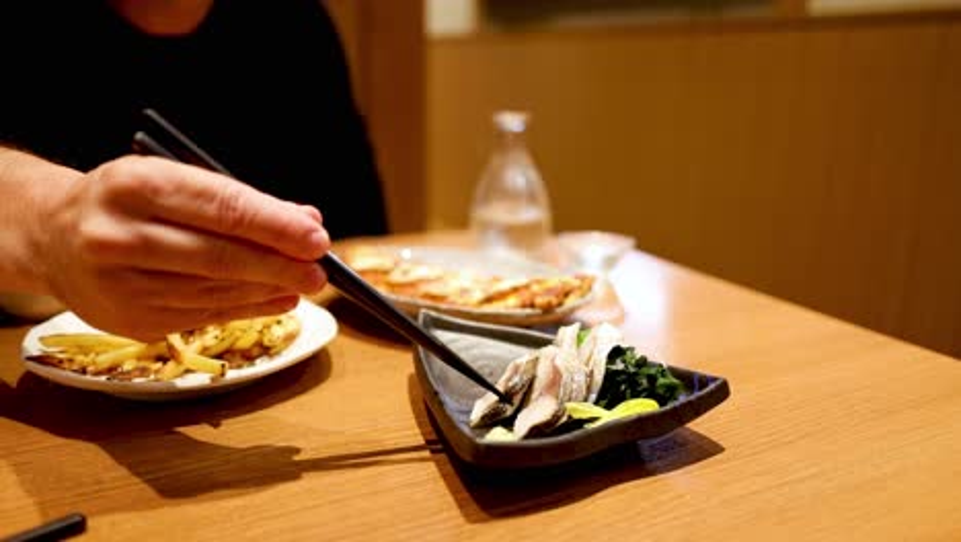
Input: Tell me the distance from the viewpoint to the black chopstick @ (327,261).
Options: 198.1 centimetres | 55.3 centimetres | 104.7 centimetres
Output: 55.3 centimetres
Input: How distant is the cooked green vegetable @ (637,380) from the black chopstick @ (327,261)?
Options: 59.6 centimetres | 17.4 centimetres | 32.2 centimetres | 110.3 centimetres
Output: 17.4 centimetres
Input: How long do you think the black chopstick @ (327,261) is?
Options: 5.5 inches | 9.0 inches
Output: 9.0 inches
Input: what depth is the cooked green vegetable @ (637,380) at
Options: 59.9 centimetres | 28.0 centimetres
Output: 59.9 centimetres
